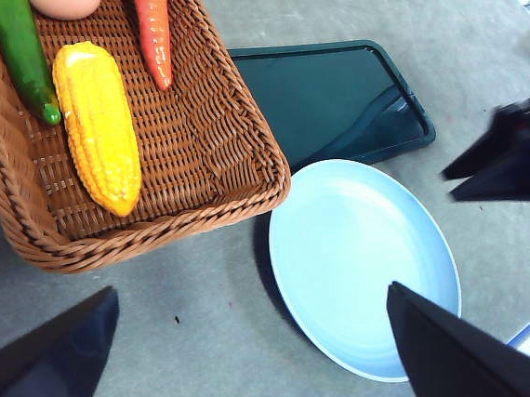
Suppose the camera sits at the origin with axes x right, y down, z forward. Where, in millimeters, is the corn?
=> (-120, -84, 305)
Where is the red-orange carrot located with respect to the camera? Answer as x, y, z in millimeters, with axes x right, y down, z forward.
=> (-93, -163, 371)
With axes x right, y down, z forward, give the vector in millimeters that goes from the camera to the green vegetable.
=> (-191, -148, 327)
